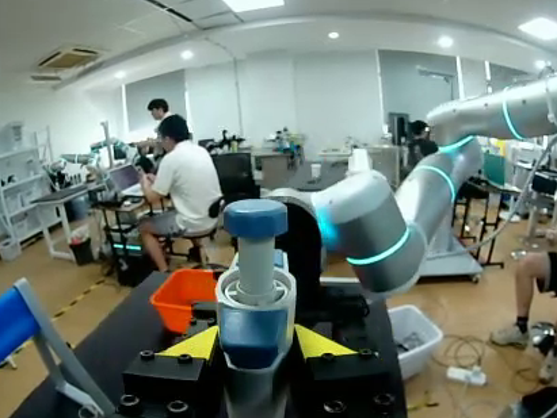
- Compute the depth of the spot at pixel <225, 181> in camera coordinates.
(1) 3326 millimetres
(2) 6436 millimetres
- (1)
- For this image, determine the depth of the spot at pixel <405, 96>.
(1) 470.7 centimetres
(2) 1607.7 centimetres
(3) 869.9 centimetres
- (1)
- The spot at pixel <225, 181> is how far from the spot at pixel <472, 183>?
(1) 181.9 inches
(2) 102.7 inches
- (2)
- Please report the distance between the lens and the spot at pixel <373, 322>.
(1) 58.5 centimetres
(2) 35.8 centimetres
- (1)
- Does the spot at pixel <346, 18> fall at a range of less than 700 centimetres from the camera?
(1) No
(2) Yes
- (2)
